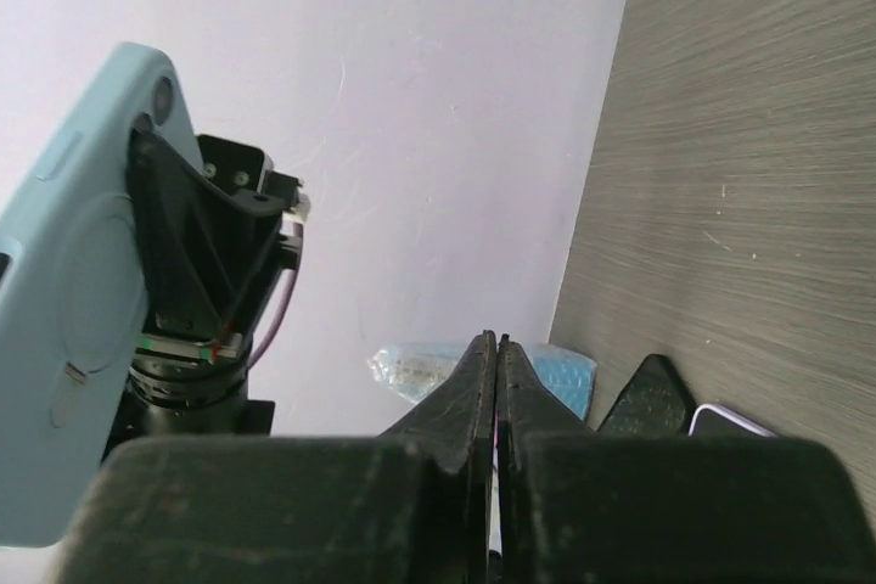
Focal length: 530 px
Question: Operator question: is the pale blue phone case near (68, 298) to the gripper's left in this view? Return a boolean.
Answer: true

Question: How far forward must the end effector still travel before its fingertips come level with the pale blue phone case near (68, 298)?
Answer: 0.7 centimeters

